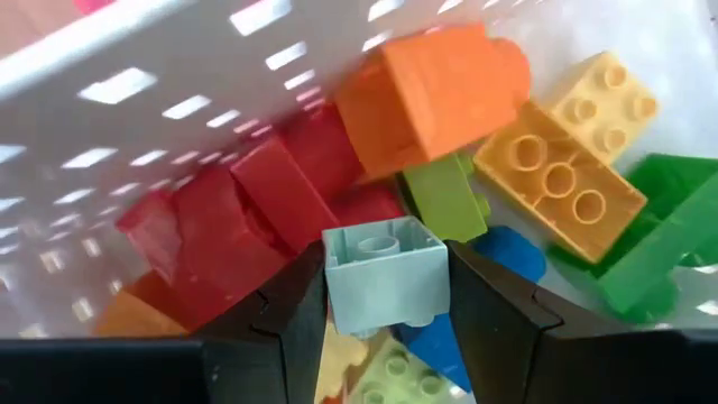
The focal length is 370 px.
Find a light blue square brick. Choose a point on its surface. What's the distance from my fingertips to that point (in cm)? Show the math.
Where the fingertips would meet: at (393, 263), depth ~ 10.9 cm
Light blue square brick: at (387, 258), depth ~ 9.2 cm
Forward = object depth - fingertip depth = 9.2 - 10.9 = -1.7 cm
Right of the fingertips ~ -0.3 cm
Down from the fingertips ~ -0.4 cm
Distance = sqrt(forward**2 + right**2 + down**2) = sqrt((-1.7)**2 + (-0.3)**2 + (-0.4)**2) = 1.8 cm
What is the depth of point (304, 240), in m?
0.119
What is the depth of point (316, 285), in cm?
8.4
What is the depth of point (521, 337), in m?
0.064
